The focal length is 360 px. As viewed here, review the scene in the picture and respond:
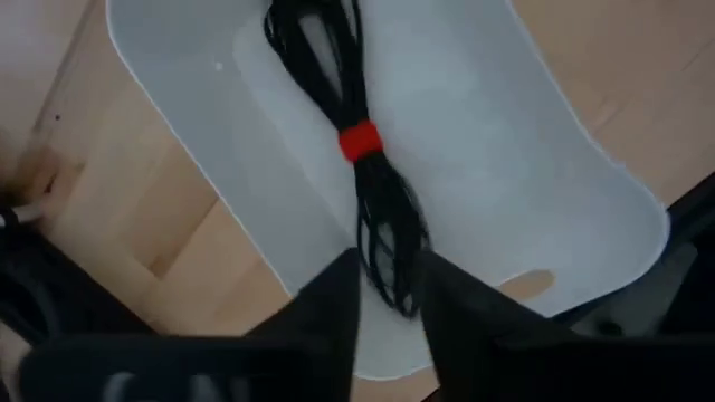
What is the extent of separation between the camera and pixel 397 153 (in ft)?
0.689

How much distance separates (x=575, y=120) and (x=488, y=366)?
172mm

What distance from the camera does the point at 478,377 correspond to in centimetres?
6.5

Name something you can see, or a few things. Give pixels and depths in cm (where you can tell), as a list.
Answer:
- white bin (280, 212): 19.9 cm
- red band (360, 143)

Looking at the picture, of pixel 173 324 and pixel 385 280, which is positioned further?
pixel 173 324

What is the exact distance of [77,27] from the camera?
0.739 ft

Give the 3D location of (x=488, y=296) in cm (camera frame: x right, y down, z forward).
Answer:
(2.6, 1.9, 7.3)

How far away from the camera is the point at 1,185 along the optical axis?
276 mm

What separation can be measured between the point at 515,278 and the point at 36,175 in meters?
0.347

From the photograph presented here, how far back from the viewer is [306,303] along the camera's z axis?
7.0 cm

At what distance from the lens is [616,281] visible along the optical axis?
0.600 feet

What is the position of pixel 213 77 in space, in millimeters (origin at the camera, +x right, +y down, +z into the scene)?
(-81, -70, 199)

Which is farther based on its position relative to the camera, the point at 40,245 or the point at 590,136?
the point at 40,245

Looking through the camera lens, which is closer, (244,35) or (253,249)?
(244,35)

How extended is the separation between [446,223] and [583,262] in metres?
0.078

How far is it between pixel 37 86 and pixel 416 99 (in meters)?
0.256

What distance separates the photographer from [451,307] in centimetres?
7.6

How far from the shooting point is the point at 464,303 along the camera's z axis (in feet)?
0.233
